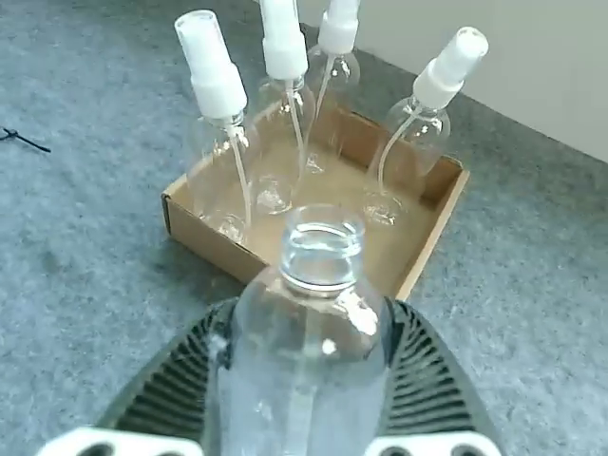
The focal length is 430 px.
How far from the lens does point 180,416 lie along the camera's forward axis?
8.3cm

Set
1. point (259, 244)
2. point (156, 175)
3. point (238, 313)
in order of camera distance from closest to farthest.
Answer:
1. point (238, 313)
2. point (259, 244)
3. point (156, 175)

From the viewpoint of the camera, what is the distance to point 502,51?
1.340 ft

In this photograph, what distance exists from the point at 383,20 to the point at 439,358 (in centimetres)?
42.8

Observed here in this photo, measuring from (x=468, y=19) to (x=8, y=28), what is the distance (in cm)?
43.1

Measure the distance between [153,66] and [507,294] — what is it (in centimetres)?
35.6

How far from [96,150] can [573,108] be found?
42.2 centimetres

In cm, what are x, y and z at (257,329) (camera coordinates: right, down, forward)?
(-1.4, 2.5, 10.8)

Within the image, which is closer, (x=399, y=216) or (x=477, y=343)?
(x=477, y=343)

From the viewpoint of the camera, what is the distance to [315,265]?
0.099 m

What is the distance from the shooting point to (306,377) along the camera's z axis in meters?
0.105

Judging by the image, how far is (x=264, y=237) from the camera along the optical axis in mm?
296

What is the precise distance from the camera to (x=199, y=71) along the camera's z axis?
0.188 metres

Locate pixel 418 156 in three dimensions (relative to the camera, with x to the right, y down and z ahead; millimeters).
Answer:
(65, -46, 271)

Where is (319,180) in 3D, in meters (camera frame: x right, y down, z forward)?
(0.003, -0.039, 0.339)

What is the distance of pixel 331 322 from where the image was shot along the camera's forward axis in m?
0.103

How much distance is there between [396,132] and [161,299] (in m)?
0.177

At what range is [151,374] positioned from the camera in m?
0.090

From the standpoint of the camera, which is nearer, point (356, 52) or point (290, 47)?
point (290, 47)

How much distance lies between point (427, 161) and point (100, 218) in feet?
0.715

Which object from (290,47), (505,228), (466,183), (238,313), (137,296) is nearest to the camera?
(238,313)

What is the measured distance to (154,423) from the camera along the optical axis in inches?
3.13

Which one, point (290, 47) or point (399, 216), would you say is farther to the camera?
point (399, 216)
